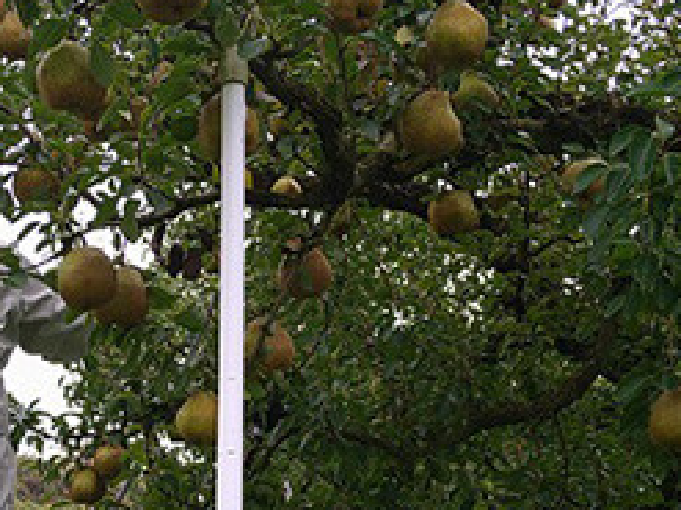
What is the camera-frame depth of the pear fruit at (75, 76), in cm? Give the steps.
Edges: (76, 42), (77, 118)
True size parallel to the image plane: about 9.6 cm
Apparent size = sqrt((77 - 76)^2 + (118 - 42)^2) = 76 px
Focal length: about 1210 px
Depth = focal length * true size / apparent size = 1210 * 9.6 / 76 = 152.8 cm
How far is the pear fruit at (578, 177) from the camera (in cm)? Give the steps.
Edges: (561, 179), (605, 179)
True size parallel to the image plane: about 8.0 cm
Apparent size = 605 - 561 = 44 px
Depth = focal length * true size / apparent size = 1210 * 8.0 / 44 = 220.0 cm
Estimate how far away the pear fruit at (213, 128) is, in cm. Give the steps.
Edges: (216, 94), (216, 161)
True size parallel to the image plane: about 9.2 cm
Apparent size = 161 - 94 = 67 px
Depth = focal length * true size / apparent size = 1210 * 9.2 / 67 = 166.1 cm
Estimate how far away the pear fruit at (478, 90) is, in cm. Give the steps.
Edges: (452, 94), (497, 94)
True size parallel to the image plane: about 7.4 cm
Apparent size = 497 - 452 = 45 px
Depth = focal length * true size / apparent size = 1210 * 7.4 / 45 = 199.0 cm
